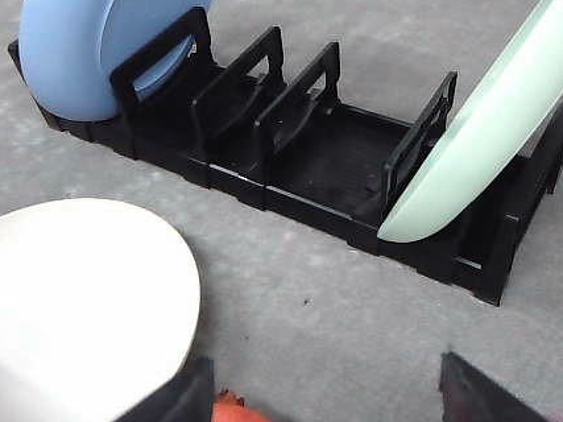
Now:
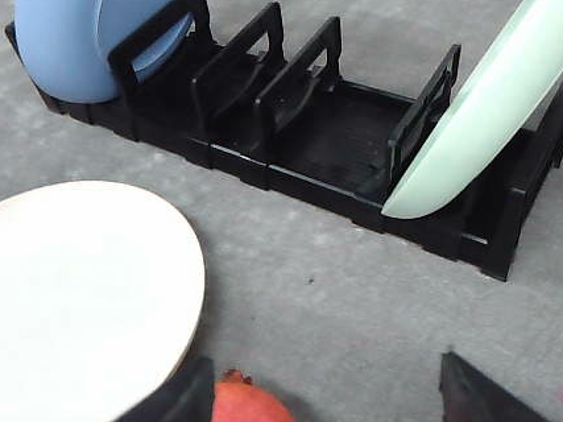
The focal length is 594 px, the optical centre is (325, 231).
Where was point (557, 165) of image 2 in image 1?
[550, 192]
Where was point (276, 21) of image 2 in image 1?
[276, 44]
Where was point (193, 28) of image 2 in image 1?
[194, 49]
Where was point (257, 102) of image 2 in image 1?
[257, 123]
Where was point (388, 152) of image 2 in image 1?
[384, 175]
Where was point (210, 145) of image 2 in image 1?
[208, 165]
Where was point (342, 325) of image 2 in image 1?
[335, 346]
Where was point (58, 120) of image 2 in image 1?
[58, 137]
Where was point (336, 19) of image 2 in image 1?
[336, 43]
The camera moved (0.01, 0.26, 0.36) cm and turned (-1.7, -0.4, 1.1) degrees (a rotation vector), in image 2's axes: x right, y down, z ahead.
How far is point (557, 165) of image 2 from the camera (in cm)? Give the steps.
Same point in image 1: (550, 192)
Lens distortion: small
Corrected for the turn = (550, 192) rotated by (1.7, 0.4, -1.1) degrees = (554, 170)
Shift in y = 170 − 165 = 5 px, too small to triangulate
Estimated depth ≈ 41.5 cm
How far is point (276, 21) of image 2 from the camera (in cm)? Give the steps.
Same point in image 1: (276, 44)
Lens distortion: small
Corrected for the turn = (276, 44) rotated by (1.7, 0.4, -1.1) degrees = (276, 26)
Shift in y = 26 − 21 = 5 px, too small to triangulate
Estimated depth ≈ 45.8 cm
